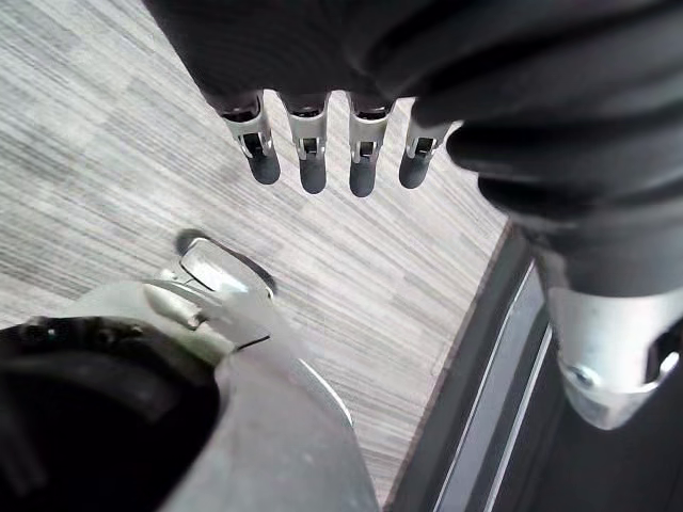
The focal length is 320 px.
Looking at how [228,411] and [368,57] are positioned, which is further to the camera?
[228,411]

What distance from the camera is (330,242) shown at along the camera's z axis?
0.692 m

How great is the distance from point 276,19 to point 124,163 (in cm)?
57.2

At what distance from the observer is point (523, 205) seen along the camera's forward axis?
0.073 metres

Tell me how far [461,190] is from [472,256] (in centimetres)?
18.5

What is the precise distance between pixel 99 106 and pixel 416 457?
3.353 ft

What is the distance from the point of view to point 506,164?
67mm

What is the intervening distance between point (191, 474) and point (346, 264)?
0.616 metres

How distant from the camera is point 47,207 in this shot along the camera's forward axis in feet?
1.531

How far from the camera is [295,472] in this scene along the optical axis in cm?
13.5

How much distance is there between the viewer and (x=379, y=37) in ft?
0.200

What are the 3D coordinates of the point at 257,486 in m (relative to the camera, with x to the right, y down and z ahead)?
(-0.033, 0.078, 0.115)

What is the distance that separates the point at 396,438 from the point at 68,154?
882 mm

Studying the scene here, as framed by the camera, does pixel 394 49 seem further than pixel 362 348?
No

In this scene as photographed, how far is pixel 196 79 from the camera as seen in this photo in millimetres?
85

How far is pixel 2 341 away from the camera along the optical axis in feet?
0.439

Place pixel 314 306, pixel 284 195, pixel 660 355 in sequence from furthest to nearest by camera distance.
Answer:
pixel 314 306
pixel 284 195
pixel 660 355

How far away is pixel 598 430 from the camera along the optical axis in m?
0.868

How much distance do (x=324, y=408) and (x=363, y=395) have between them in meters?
0.609

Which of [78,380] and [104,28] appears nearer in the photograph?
[78,380]

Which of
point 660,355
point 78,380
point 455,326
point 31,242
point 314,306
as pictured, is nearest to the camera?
point 660,355

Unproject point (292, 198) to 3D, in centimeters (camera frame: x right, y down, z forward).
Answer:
(-11.7, -13.2, 64.3)

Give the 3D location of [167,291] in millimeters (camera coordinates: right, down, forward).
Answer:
(-133, 19, 235)
